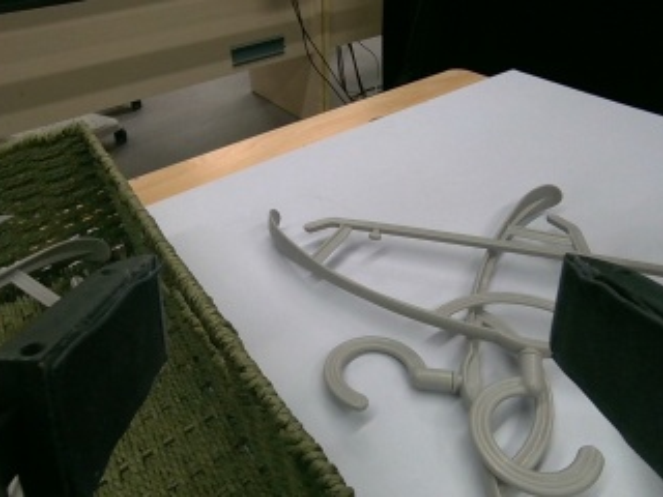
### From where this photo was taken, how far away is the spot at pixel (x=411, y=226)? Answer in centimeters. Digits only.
37.8

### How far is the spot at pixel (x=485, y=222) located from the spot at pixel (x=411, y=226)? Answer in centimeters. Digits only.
8.0

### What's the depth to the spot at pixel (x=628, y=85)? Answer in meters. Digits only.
0.956

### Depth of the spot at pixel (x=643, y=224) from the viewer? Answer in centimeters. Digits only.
40.7

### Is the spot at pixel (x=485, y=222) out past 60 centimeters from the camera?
nope

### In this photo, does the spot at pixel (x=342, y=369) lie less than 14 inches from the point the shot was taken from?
yep

